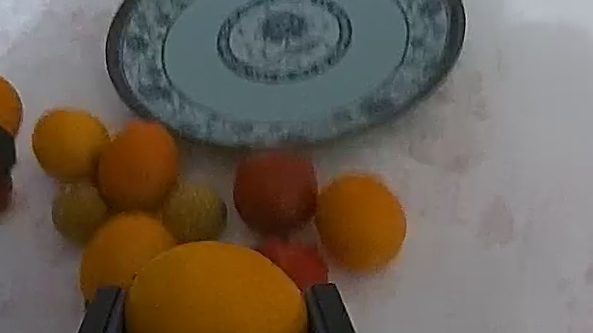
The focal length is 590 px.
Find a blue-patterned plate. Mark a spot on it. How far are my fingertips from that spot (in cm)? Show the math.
Where the fingertips would meet: at (224, 310), depth ≈ 12.9 cm
Blue-patterned plate: at (296, 30), depth ≈ 29.2 cm
Ahead = object depth - fingertip depth = 29.2 - 12.9 = 16.3 cm
Right of the fingertips ≈ 3.7 cm
Down from the fingertips ≈ -9.5 cm
Total distance = √(ahead² + right² + down²) = √(16.3² + 3.7² + (-9.5)²) = 19.2 cm
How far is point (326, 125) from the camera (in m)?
0.242
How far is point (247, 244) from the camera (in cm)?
22.3
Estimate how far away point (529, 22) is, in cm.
27.1
